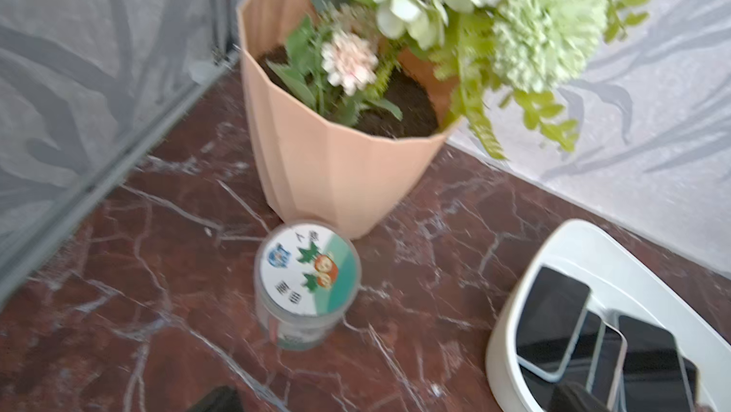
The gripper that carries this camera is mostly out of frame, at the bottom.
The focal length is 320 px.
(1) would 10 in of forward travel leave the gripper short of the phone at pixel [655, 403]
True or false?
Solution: False.
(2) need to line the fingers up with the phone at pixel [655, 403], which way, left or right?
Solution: Aligning the TCP with the phone at pixel [655, 403] requires a shift to the right.
